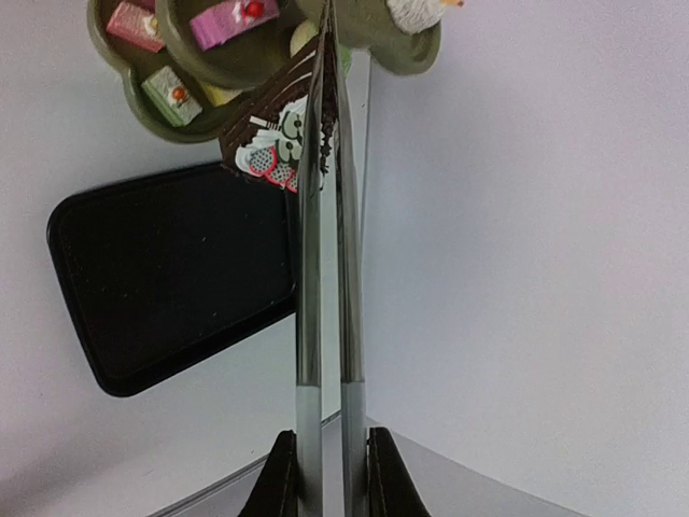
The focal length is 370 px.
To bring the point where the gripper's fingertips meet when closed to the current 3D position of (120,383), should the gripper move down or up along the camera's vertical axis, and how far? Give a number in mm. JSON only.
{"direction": "down", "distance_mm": 98}

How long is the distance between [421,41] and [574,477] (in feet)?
2.361

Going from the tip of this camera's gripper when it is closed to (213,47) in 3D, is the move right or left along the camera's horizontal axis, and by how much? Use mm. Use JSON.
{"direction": "left", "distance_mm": 96}

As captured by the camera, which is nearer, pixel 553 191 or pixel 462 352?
pixel 553 191

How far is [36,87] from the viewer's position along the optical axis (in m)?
0.247

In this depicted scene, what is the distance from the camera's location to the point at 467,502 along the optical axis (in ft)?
1.839

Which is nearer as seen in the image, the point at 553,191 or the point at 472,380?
the point at 553,191

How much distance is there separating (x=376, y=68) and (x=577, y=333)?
22.20 inches

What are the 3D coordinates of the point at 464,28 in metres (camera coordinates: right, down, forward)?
(0.206, -0.373, 0.495)

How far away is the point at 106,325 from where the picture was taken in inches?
14.21

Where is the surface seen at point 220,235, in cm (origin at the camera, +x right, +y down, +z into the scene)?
(-15.0, -3.1, 46.0)

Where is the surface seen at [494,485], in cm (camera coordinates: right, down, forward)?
(31.2, 44.7, 59.5)

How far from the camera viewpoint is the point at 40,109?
0.845 ft

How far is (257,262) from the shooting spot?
1.699ft

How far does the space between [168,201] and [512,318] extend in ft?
1.727

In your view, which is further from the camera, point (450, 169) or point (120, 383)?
point (450, 169)

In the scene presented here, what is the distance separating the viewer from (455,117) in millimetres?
543

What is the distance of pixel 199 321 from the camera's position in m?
0.460

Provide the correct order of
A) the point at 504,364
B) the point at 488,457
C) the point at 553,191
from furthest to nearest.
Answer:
the point at 488,457 > the point at 504,364 > the point at 553,191

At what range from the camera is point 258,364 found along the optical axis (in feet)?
1.839

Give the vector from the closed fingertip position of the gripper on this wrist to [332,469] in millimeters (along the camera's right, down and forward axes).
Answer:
(-9, 354, 546)

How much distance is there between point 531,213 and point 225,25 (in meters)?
0.472

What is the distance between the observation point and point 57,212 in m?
0.288

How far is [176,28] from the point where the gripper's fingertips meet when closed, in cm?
27.9

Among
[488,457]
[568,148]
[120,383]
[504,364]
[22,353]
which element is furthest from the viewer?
[488,457]

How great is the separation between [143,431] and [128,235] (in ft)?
0.870

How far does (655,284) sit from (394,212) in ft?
1.486
